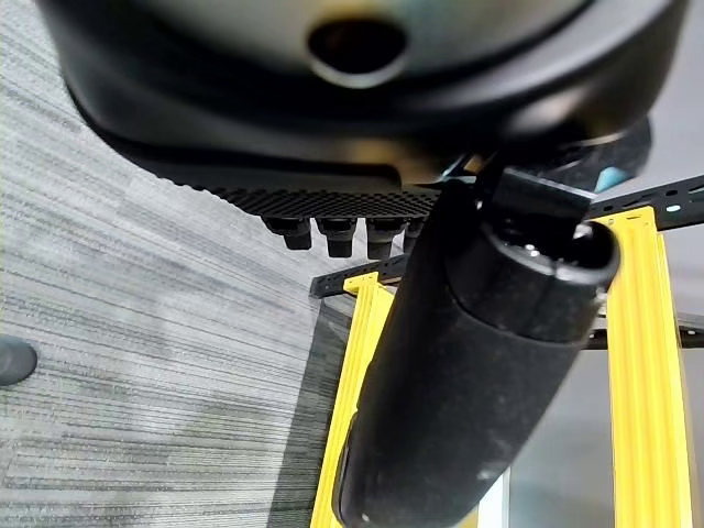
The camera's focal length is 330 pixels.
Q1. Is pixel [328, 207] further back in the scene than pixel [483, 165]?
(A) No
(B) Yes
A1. B

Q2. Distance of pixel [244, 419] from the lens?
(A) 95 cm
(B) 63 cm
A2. B

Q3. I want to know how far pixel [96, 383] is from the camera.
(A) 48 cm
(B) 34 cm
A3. A

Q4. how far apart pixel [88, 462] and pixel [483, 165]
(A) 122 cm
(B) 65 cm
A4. B

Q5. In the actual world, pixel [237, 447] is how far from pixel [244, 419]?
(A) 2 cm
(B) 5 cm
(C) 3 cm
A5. B

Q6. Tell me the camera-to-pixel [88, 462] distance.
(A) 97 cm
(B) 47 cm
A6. B

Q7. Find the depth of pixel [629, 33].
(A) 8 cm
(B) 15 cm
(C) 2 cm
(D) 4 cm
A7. D

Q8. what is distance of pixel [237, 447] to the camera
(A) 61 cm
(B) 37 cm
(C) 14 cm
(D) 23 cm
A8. A

